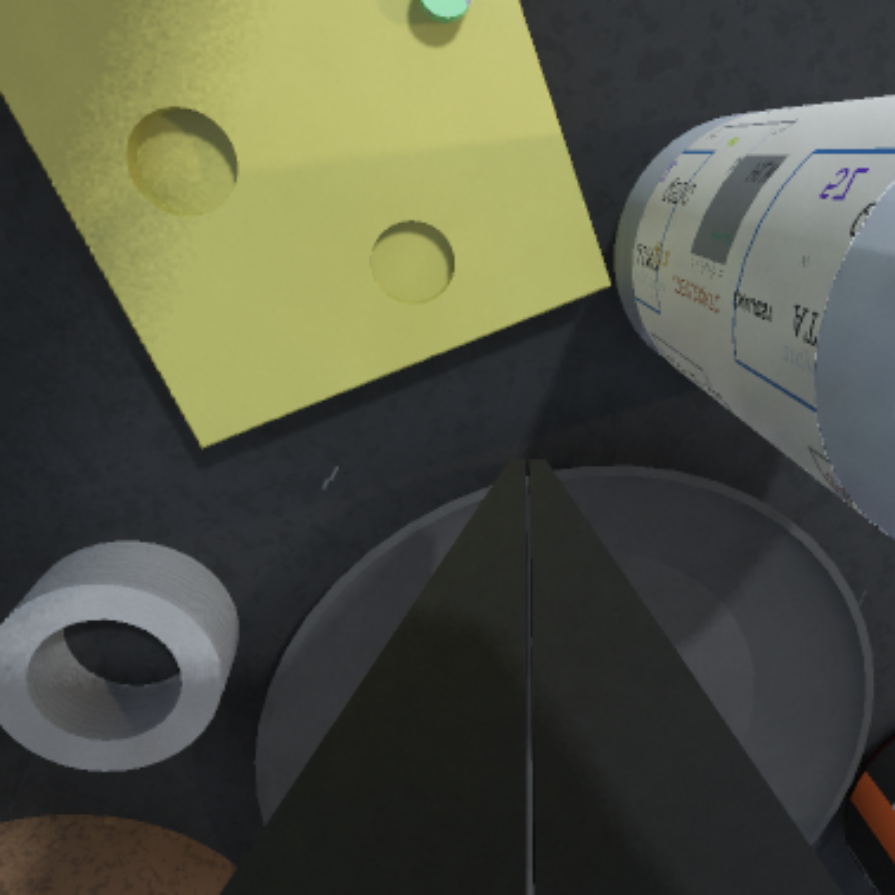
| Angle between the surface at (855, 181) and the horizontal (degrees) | 90 |
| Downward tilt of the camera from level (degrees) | 68 |
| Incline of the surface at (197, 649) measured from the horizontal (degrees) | 1 |
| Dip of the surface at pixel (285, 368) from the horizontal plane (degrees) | 0 |
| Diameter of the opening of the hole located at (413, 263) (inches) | 0.7 |
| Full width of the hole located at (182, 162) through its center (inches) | 0.8 |
